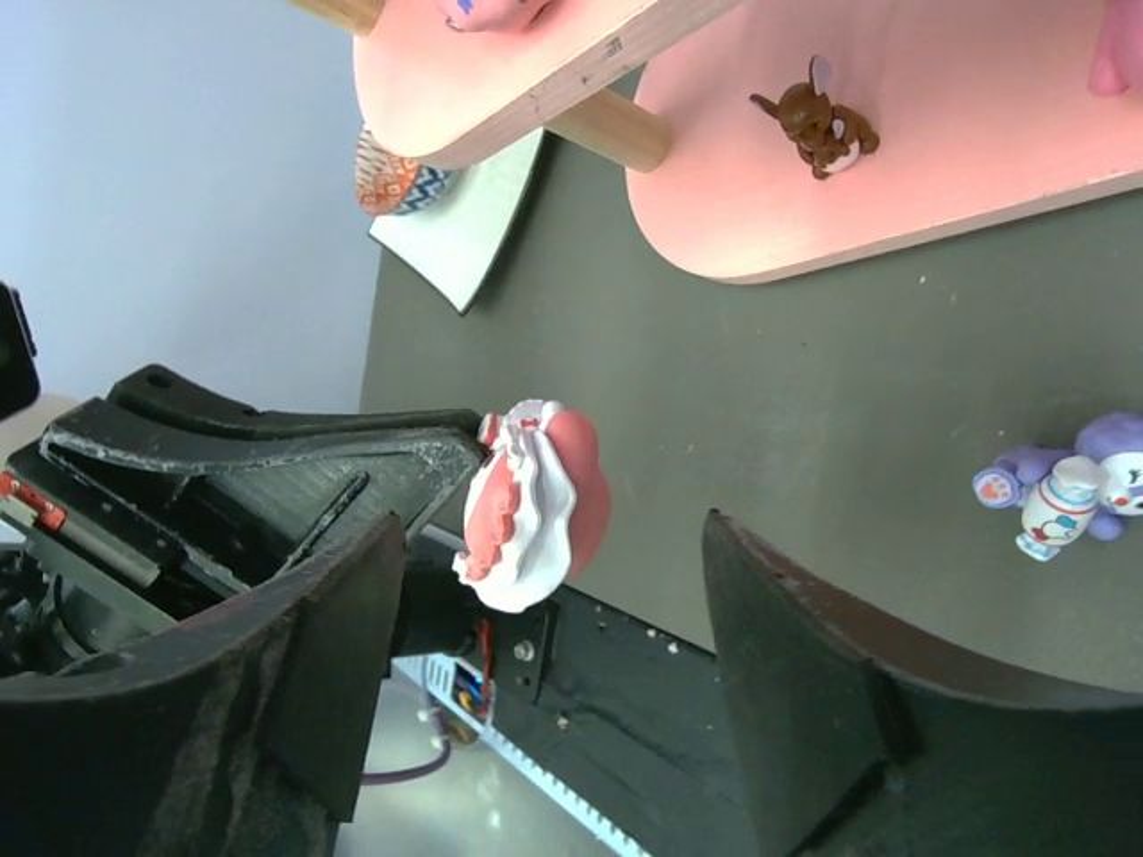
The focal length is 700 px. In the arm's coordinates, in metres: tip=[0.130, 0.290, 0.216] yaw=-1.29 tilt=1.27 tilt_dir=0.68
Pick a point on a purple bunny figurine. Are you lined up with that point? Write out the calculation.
Purple bunny figurine: at (1084, 490)
Where the gripper would land if it went straight down: (954, 552)
Error right in the picture ≈ 0.057 m
Error up in the picture ≈ 0.017 m
Picture right, in the arm's axes = (cos(yaw), sin(yaw)) = (cos(-1.29), sin(-1.29)) = (0.277, -0.961)
Picture up, in the arm's axes = (-sin(yaw), cos(yaw)) = (0.961, 0.277)
Move = error right · picture right + error up · picture up = 0.057 · (0.277, -0.961) + 0.017 · (0.961, 0.277) = (0.032, -0.050) m
New position = tip + move = (0.130, 0.290) + (0.032, -0.050) = (0.162, 0.240) m
Length of the move = √(0.032² + (-0.050)²) = 0.059 m
Lined up (within 0.02 m)? 0.059 ≥ 0.02, so no
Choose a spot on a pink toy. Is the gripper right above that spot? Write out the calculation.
Pink toy: at (538, 509)
Where the gripper would land if it went straight down: (954, 552)
Error right in the picture ≈ -0.018 m
Error up in the picture ≈ 0.006 m
Picture right, in the arm's axes = (cos(yaw), sin(yaw)) = (cos(-1.29), sin(-1.29)) = (0.277, -0.961)
Picture up, in the arm's axes = (-sin(yaw), cos(yaw)) = (0.961, 0.277)
Move = error right · picture right + error up · picture up = -0.018 · (0.277, -0.961) + 0.006 · (0.961, 0.277) = (0.001, 0.019) m
New position = tip + move = (0.130, 0.290) + (0.001, 0.019) = (0.131, 0.309) m
Length of the move = √(0.001² + 0.019²) = 0.019 m
Lined up (within 0.02 m)? 0.019 < 0.02, so yes
